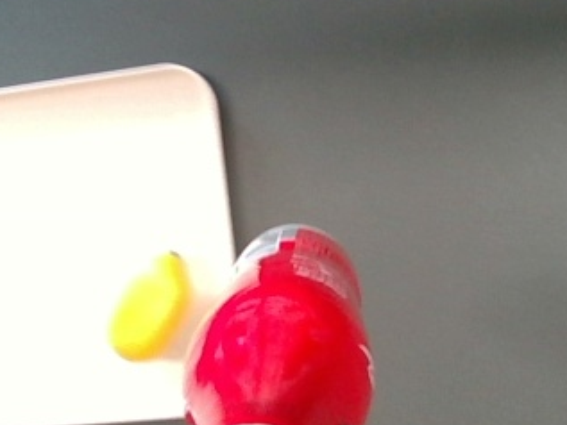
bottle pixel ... (276, 356)
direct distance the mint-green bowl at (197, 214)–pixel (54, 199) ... can't see any mint-green bowl
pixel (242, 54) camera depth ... 0.51 m
